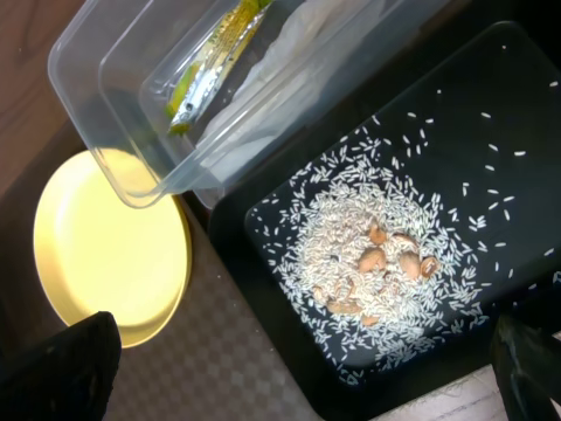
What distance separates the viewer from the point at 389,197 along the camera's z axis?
0.900 ft

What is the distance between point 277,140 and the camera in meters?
0.290

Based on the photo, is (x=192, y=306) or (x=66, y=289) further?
(x=66, y=289)

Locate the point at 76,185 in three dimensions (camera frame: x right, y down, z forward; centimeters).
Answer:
(-20.1, -2.5, 38.4)

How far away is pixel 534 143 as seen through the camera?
0.777 ft

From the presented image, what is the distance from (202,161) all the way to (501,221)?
200 millimetres

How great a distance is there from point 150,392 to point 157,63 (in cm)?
30.4

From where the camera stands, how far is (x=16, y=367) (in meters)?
0.068

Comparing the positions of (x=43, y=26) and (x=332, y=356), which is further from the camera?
(x=43, y=26)

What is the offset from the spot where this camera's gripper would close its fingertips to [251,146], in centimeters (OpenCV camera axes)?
(-2.5, -8.0, 17.8)

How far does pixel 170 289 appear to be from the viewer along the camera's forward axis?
0.354 metres

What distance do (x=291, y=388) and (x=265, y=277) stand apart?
95 mm

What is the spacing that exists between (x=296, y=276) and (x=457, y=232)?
127 mm

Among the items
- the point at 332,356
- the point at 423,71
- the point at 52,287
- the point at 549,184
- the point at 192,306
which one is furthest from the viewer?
the point at 52,287

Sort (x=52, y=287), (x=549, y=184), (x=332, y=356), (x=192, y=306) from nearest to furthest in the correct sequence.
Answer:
(x=549, y=184) < (x=332, y=356) < (x=192, y=306) < (x=52, y=287)

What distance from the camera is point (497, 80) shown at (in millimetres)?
243

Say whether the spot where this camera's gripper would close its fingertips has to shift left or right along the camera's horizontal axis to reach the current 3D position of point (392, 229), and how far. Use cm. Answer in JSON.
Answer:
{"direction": "right", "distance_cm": 7.7}

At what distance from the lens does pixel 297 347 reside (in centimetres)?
30.0

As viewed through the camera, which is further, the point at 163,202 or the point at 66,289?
the point at 66,289

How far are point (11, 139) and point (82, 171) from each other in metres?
0.128

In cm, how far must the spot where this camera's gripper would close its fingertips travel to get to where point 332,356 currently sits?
22.6

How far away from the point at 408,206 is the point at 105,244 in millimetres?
289

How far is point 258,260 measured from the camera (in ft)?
1.044

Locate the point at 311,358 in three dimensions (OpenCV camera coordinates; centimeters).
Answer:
(2.5, 11.8, 30.1)

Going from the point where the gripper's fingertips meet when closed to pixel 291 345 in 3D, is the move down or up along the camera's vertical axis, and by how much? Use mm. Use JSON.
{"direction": "down", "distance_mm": 72}

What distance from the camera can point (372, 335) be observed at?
28.7 cm

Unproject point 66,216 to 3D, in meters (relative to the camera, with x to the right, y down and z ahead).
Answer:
(-0.217, 0.006, 0.394)
